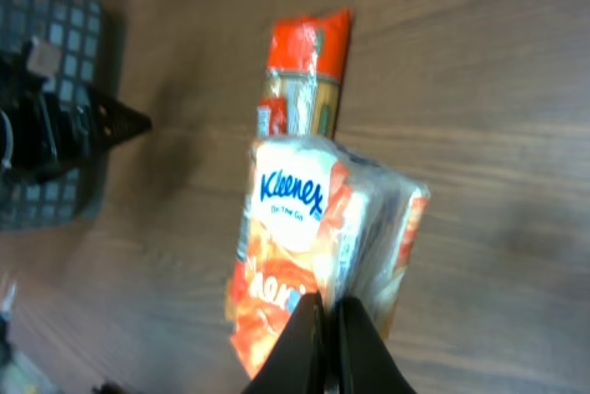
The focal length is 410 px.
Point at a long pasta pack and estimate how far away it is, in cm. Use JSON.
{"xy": [296, 111], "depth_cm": 35.9}
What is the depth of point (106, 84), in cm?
61.7
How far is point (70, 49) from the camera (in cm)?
56.0
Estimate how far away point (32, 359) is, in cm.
70.3
